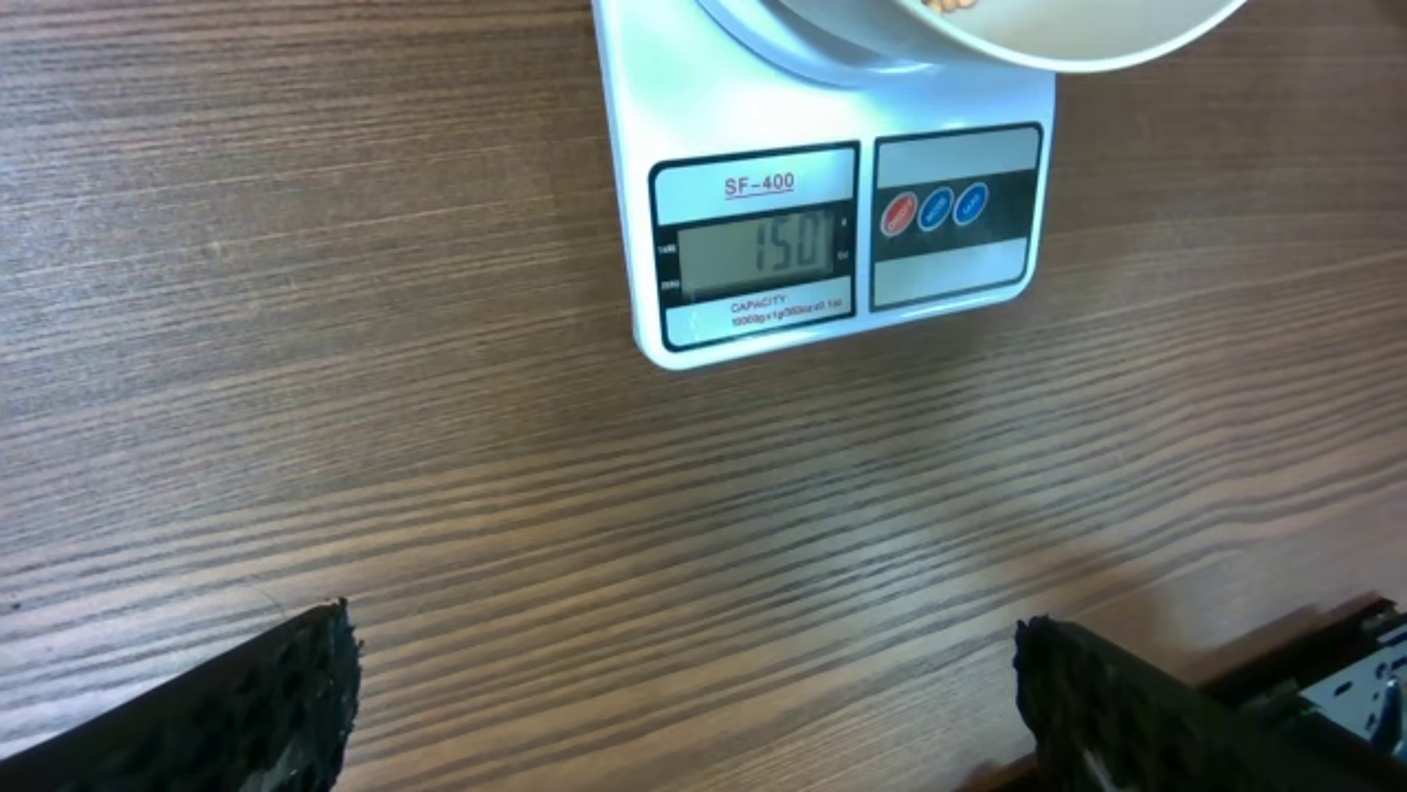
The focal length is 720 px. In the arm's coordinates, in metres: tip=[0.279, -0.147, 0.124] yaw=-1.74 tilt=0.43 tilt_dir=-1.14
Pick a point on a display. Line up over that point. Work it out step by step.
Display: pixel (774, 249)
Spot straight below the gripper: (547, 413)
Offset right in the image: about 0.068 m
Offset up in the image: about 0.050 m
Image right, in the arm's axes = (cos(yaw), sin(yaw)) = (cos(-1.74), sin(-1.74)) = (-0.168, -0.986)
Image up, in the arm's axes = (-sin(yaw), cos(yaw)) = (0.986, -0.168)
Move = offset right * image right + offset up * image up = 0.068 * (-0.168, -0.986) + 0.050 * (0.986, -0.168) = (0.038, -0.075) m
New position = tip + move = (0.279, -0.147) + (0.038, -0.075) = (0.317, -0.222) m
Distance to move = sqrt(0.038^2 + (-0.075)^2) = 0.084 m
Lined up to begin with (within 0.02 m)? 0.084 >= 0.02, so no
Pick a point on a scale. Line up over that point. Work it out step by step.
Scale: pixel (832, 166)
Spot straight below the gripper: (547, 413)
Offset right in the image: about 0.084 m
Offset up in the image: about 0.075 m
Image right, in the arm's axes = (cos(yaw), sin(yaw)) = (cos(-1.74), sin(-1.74)) = (-0.168, -0.986)
Image up, in the arm's axes = (-sin(yaw), cos(yaw)) = (0.986, -0.168)
Move = offset right * image right + offset up * image up = 0.084 * (-0.168, -0.986) + 0.075 * (0.986, -0.168) = (0.060, -0.095) m
New position = tip + move = (0.279, -0.147) + (0.060, -0.095) = (0.339, -0.242) m
Distance to move = sqrt(0.060^2 + (-0.095)^2) = 0.112 m
Lined up to begin with (within 0.02 m)? 0.112 >= 0.02, so no
